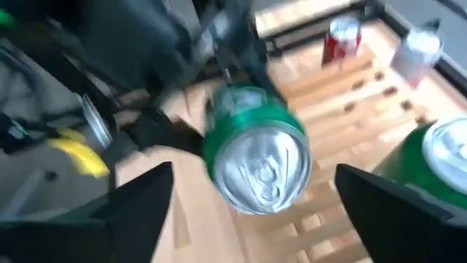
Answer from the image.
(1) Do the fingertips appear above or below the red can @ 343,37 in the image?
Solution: below
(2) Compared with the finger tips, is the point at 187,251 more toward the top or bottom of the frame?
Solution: bottom
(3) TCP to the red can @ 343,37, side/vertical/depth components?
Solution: right 18.2 cm; up 6.4 cm; forward 37.0 cm
